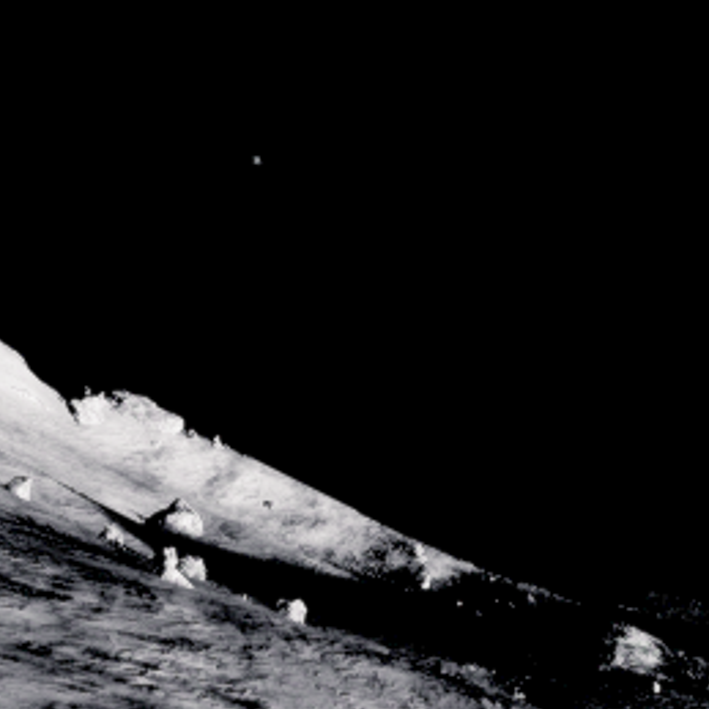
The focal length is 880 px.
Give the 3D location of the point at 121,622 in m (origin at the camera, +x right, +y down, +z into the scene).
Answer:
(-5.89, 6.84, 20.78)

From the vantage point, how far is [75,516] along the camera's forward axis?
61.9 m

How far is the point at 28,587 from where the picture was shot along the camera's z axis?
20517mm

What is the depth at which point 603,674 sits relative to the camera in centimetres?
5229

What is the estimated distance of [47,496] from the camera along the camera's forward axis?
209 feet

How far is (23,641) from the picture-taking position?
1483cm

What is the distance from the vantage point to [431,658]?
1741 inches

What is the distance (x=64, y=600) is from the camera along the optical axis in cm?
2065

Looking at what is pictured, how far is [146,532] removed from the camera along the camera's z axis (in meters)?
71.4

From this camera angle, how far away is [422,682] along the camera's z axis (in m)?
28.6
